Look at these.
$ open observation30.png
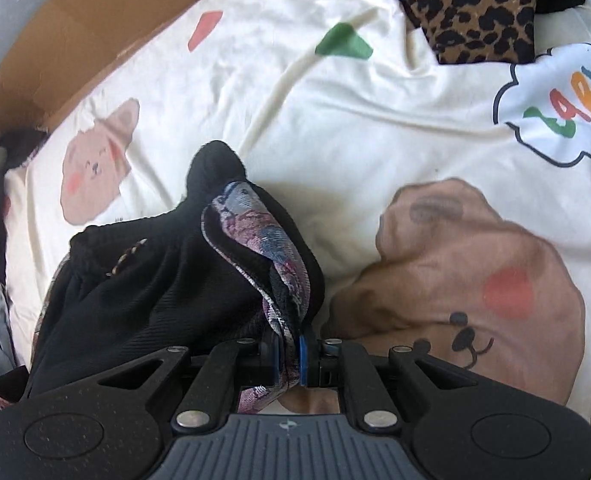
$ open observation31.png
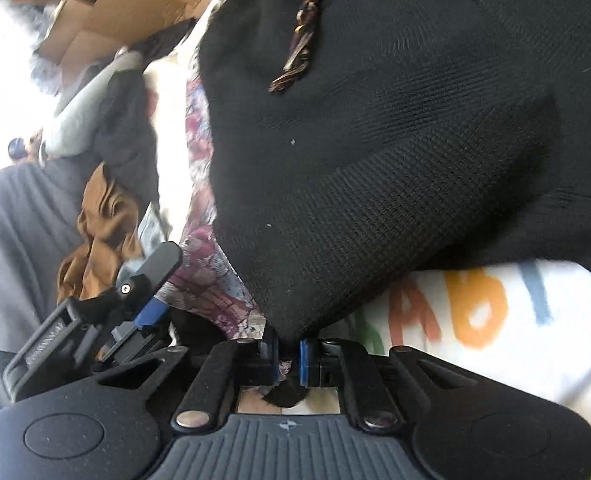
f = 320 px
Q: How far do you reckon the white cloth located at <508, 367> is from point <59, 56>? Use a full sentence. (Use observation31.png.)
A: Between the white cloth located at <508, 367> and point <59, 56>, the distance is 0.884 m.
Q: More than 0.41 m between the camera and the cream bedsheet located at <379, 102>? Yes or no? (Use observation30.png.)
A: no
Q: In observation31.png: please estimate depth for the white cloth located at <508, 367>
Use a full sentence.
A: The white cloth located at <508, 367> appears at a camera distance of 0.104 m.
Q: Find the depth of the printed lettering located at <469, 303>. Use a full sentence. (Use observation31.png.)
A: By my estimate, the printed lettering located at <469, 303> is 0.122 m from the camera.
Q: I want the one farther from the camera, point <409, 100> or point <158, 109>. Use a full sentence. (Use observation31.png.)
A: When point <409, 100> and point <158, 109> are compared by camera distance, the farther is point <158, 109>.
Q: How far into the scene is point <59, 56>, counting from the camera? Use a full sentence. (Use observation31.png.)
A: The camera depth at point <59, 56> is 0.493 m.
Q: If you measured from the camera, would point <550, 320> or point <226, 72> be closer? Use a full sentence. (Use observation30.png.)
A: Of point <550, 320> and point <226, 72>, the one in front from the camera's view is point <550, 320>.
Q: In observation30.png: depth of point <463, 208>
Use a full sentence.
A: Point <463, 208> is at a depth of 0.181 m.
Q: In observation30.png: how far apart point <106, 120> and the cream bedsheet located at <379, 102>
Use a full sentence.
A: Measured in 3D, the distance from point <106, 120> to the cream bedsheet located at <379, 102> is 0.397 m.
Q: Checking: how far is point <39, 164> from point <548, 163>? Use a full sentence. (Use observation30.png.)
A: distance from point <39, 164> to point <548, 163> is roughly 0.781 m
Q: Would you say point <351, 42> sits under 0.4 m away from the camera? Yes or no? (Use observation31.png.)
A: yes
